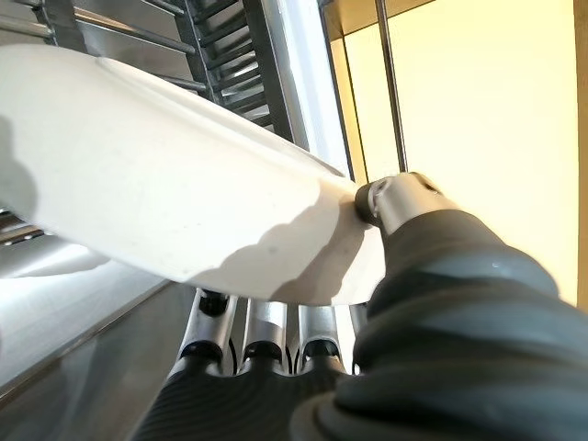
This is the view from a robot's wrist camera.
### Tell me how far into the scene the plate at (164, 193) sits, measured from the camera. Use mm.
84 mm.

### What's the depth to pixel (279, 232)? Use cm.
9.5 cm.

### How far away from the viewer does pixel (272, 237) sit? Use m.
0.094 m.

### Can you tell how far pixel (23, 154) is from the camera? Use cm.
7.5 cm.

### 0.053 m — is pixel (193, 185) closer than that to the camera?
No.

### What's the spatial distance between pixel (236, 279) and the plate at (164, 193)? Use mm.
35 mm.

